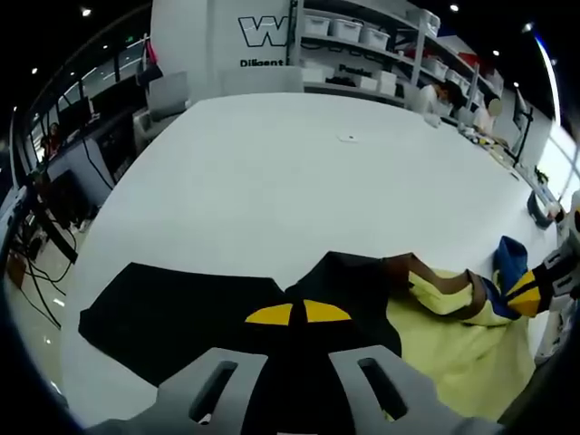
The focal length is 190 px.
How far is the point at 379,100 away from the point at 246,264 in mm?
2986

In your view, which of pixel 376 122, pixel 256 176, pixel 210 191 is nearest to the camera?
pixel 210 191

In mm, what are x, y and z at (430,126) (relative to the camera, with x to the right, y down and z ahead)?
(681, -452, 697)

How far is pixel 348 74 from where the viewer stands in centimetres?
205.5

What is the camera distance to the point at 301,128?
405 millimetres

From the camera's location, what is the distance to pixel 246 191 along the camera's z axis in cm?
23.4

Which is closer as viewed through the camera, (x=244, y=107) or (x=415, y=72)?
(x=244, y=107)

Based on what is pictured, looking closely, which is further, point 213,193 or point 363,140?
point 363,140

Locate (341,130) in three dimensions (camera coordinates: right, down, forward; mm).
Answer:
(113, -209, 419)

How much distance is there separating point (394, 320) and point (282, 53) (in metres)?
2.671

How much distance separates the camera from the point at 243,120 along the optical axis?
1.437ft

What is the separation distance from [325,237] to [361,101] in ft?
3.044

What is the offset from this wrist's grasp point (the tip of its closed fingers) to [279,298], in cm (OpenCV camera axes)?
(-0.8, 0.9, 0.7)

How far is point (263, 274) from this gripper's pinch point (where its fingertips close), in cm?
4.3

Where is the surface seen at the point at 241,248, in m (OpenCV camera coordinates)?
(-0.050, 0.030, 0.176)

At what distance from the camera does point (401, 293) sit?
13.3 centimetres

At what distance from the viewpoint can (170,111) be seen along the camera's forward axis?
1457 mm

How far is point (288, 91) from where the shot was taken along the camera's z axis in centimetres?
87.6

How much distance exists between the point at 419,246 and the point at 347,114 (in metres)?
0.508

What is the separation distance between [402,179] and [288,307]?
285 millimetres

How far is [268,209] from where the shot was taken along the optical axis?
215 mm

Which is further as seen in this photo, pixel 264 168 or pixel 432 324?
pixel 264 168

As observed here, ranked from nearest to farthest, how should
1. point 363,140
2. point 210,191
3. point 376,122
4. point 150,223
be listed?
point 150,223, point 210,191, point 363,140, point 376,122

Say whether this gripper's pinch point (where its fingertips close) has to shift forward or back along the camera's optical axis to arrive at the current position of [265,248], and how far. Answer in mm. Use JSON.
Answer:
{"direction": "forward", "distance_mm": 54}

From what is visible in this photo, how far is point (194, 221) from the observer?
19.5 cm

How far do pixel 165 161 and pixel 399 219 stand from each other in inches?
15.56

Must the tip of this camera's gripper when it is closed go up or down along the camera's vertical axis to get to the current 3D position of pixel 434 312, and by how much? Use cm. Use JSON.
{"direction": "down", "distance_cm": 3.1}
